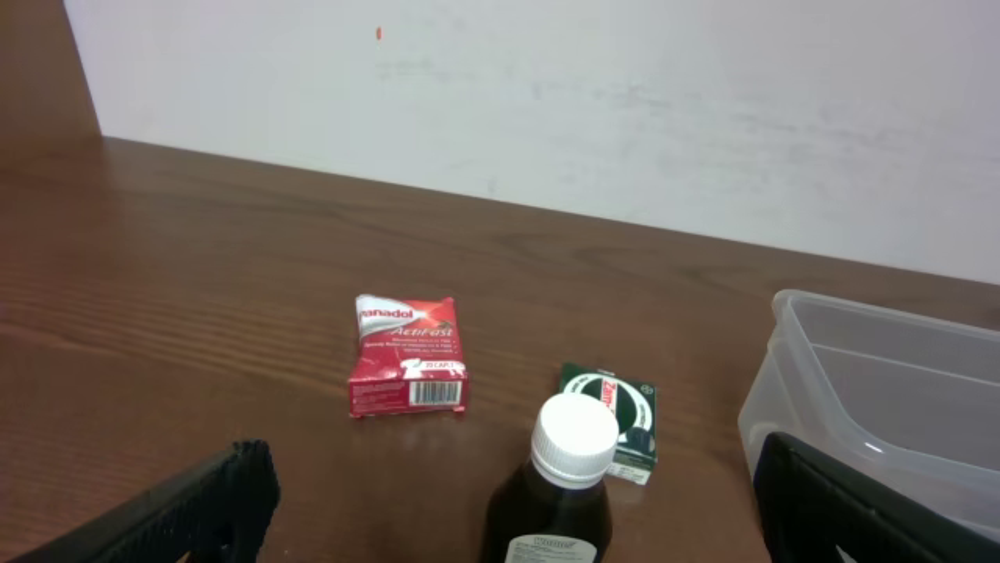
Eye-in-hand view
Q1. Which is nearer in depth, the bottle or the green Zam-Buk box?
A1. the bottle

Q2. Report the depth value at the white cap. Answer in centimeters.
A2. 17.5 cm

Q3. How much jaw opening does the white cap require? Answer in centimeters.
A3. 2.8 cm

